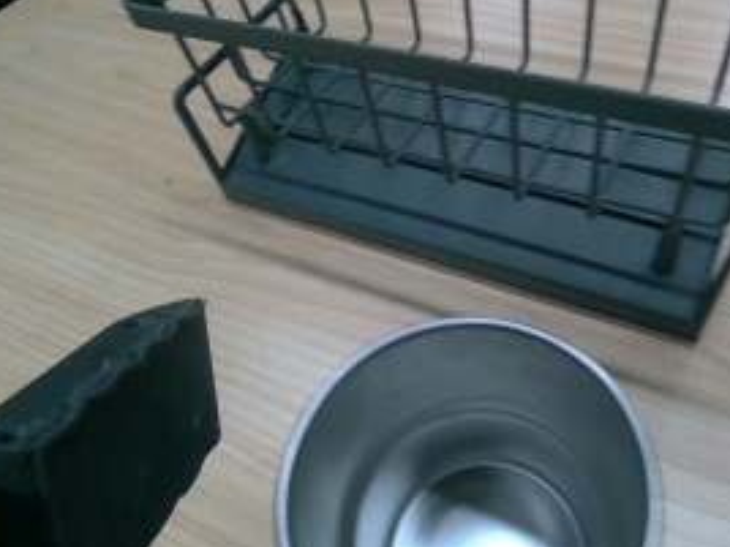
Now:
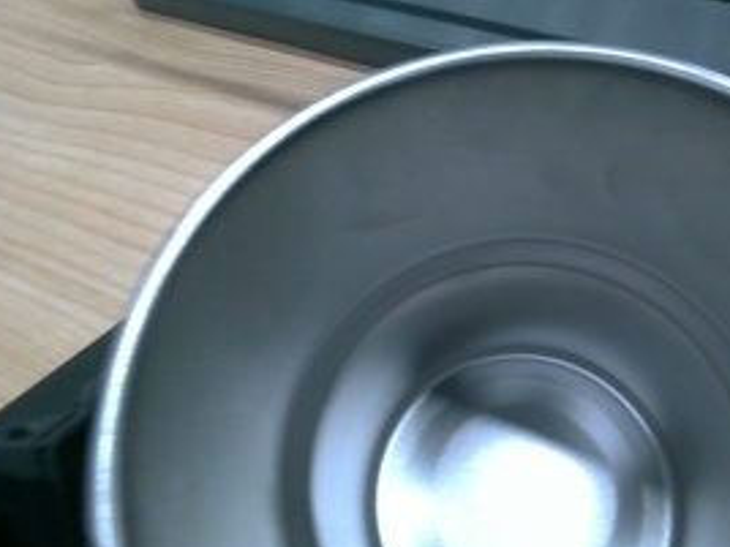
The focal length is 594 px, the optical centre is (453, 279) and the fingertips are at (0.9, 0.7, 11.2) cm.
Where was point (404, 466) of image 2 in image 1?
[410, 539]
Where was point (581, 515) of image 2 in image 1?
out of view
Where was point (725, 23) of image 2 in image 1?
[629, 235]
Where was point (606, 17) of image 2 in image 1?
[554, 229]
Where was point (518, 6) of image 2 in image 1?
[495, 219]
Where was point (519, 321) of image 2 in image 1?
[482, 442]
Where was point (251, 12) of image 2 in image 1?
[311, 211]
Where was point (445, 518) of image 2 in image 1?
out of view
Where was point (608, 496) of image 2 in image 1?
out of view
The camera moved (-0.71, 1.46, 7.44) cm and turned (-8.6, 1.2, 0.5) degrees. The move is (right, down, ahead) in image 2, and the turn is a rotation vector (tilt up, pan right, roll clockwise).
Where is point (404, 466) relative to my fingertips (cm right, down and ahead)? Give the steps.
Match in image 1: (410, 539)
Lens distortion: small
Corrected for the turn = (410, 539) rotated by (8.6, -1.2, -0.5) degrees = (402, 439)
Parallax in y = 439 - 466 = -27 px
Pixels from centre = 439 - 279 = 160 px
Depth = (focal length × move down - pixels from centre × move ahead) / parallax = (594 × 1.46 - 160 × 7.44) / (-27) = (867.24 - 1190.4) / (-27) = -323.16 / (-27) = 12.0 cm
Right of the camera = (x - centre x) × depth / focal length = (404 - 453) × 12.0 / 594 = -1.0 cm
Down from the camera = (y - centre y) × depth / focal length = (466 - 279) × 12.0 / 594 = 3.8 cm
From the fingertips = (right, down, depth) - fingertips = (-1.0, 3.8, 12.0) - (0.9, 0.7, 11.2) = (-1.9, 3.1, 0.8) cm
Would the fingertips close on that exact spot? no
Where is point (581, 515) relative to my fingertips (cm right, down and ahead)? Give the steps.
Match in image 1: out of view, so can't triangulate
Estimated depth ≈ 11.7 cm
Right of the camera = (x - centre x) × depth / focal length = (581 - 453) × 11.7 / 594 = 2.5 cm
Down from the camera = (y - centre y) × depth / focal length = (515 - 279) × 11.7 / 594 = 4.6 cm
From the fingertips = (right, down, depth) - fingertips = (2.5, 4.6, 11.7) - (0.9, 0.7, 11.2) = (1.6, 3.9, 0.5) cm
Would the fingertips close on that exact spot? no
